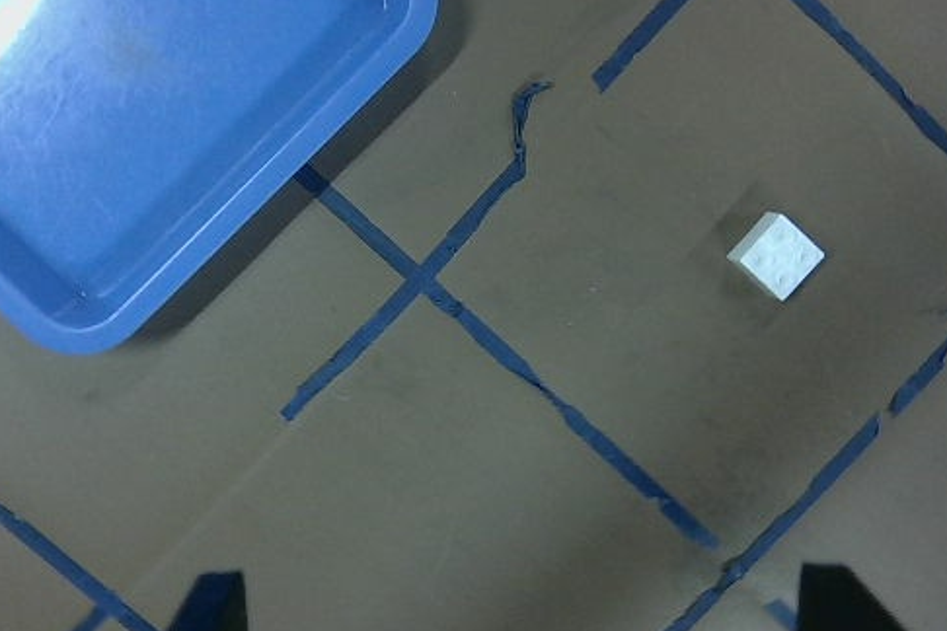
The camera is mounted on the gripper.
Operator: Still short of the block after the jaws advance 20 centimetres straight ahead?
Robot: yep
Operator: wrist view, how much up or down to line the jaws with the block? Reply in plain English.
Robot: 2.9 centimetres up.
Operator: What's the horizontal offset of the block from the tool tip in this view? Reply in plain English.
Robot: Around 15.0 centimetres right.
